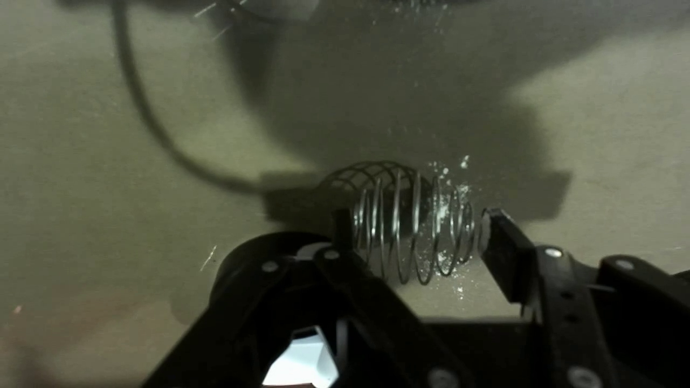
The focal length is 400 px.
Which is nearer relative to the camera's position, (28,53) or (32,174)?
(28,53)

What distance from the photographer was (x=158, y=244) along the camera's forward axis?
0.704ft

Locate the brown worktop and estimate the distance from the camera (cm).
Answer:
[81,188], 19.3 cm

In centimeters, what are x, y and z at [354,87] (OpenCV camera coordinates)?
(0.3, -4.6, 17.0)

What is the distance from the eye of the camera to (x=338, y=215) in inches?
6.19

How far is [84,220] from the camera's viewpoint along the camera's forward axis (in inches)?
8.02

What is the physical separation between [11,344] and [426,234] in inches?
10.80

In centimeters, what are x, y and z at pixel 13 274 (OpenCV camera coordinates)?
(-18.8, 4.5, 22.3)

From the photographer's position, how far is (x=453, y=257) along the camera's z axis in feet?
0.733

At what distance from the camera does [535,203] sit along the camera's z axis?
0.677 feet

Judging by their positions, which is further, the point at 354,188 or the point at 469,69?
the point at 354,188

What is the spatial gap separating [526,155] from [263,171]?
0.127 metres

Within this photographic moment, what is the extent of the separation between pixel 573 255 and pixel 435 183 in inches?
3.94

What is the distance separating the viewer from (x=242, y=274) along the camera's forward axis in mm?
113

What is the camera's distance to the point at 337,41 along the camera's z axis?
0.159 m

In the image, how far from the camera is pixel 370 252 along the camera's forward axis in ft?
0.703

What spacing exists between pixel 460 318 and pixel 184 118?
20.2 centimetres

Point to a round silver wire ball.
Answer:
(415,222)

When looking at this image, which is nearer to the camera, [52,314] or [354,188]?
[354,188]
